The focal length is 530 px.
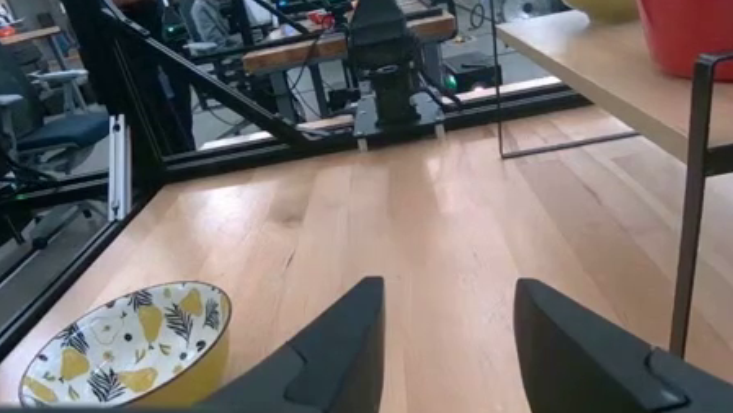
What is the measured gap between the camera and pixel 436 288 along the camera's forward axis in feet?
1.34

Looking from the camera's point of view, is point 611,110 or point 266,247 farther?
point 266,247

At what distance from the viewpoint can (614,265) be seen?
38.3 centimetres

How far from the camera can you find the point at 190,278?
1.690ft

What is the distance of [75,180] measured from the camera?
0.86m

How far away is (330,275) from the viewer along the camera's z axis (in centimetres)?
46.2

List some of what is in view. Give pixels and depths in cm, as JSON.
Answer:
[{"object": "bowl", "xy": [131, 338], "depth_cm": 37.4}]

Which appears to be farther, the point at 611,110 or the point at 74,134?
the point at 74,134

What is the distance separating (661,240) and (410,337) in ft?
0.69

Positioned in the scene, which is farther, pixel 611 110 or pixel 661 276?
pixel 661 276

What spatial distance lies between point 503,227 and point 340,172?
27.6 centimetres

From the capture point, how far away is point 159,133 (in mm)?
834

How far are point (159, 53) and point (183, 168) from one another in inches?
6.56

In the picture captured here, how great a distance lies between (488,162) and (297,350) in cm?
55.9

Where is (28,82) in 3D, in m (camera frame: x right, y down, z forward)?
(-2.621, -0.960, 4.332)

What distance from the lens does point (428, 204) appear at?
54.5 centimetres

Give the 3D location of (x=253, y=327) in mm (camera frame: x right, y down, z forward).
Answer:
(-86, 94, 414)

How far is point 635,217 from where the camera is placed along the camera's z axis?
434mm
